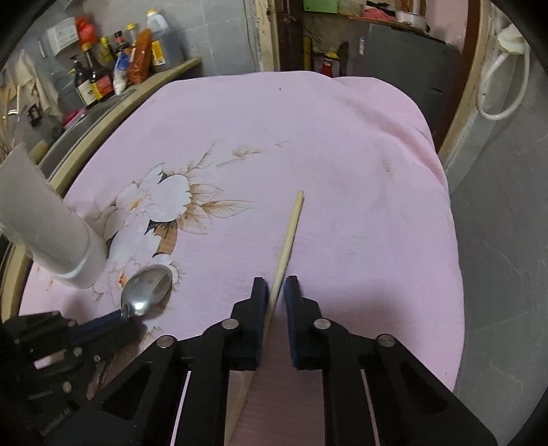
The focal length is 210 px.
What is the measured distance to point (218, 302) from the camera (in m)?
0.123

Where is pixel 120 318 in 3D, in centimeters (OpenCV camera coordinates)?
(-10.1, 5.9, 10.5)

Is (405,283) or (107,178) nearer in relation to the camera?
(405,283)

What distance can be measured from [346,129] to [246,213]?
0.135 m

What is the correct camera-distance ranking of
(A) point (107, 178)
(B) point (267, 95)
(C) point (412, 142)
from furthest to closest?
(B) point (267, 95), (A) point (107, 178), (C) point (412, 142)

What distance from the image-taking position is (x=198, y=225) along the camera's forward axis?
15.5 cm

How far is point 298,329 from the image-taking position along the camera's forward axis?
7.7cm

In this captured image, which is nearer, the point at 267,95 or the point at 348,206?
the point at 348,206

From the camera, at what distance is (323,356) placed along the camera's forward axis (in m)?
0.065

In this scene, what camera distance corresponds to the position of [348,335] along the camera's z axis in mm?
70

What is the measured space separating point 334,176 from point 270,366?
0.473ft

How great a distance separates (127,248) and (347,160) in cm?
20.2

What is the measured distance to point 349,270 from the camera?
0.124 metres

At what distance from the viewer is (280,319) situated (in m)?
0.114

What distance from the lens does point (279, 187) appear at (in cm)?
16.4

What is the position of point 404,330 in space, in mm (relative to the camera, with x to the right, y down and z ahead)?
(80, 61, 98)

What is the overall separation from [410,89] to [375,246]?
1067 mm
